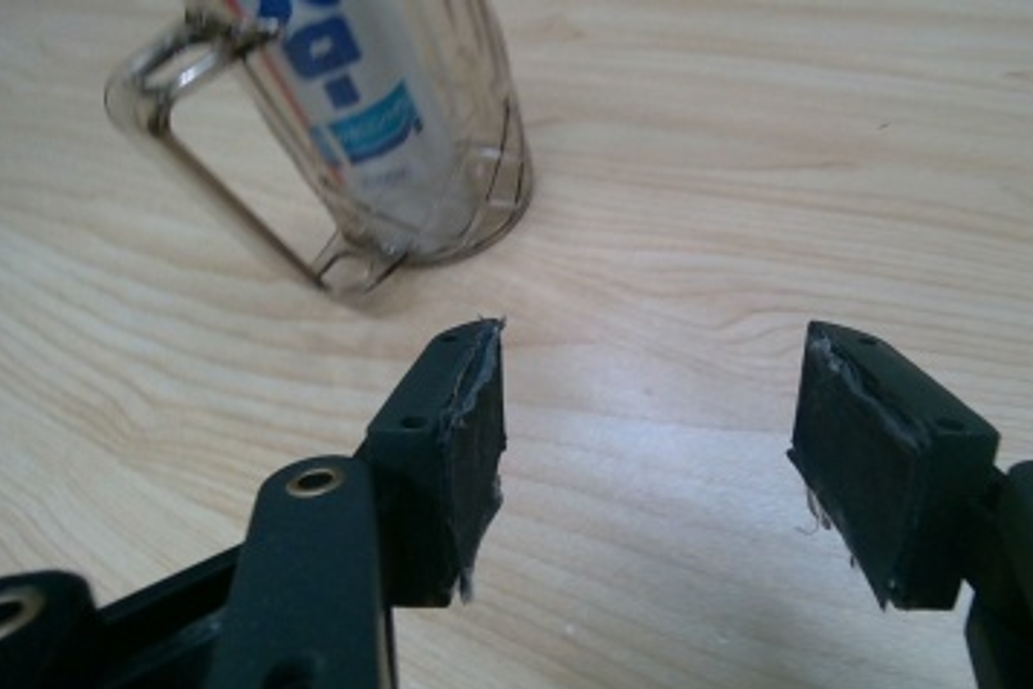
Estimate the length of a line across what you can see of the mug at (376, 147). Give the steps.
True size ≈ 10.4 cm
Edges: (143, 147), (525, 147)
Size in pixels = 525 − 143 = 382 px
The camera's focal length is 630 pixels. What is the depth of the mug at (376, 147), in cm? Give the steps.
Depth = focal length × true size / size in pixels = 630 × 10.4 / 382 = 17.2 cm
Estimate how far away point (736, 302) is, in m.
0.183
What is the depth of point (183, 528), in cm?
16.8
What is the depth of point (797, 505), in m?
0.146
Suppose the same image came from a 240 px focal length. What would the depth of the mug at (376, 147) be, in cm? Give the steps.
Depth = focal length × true size / size in pixels = 240 × 10.4 / 382 = 6.5 cm
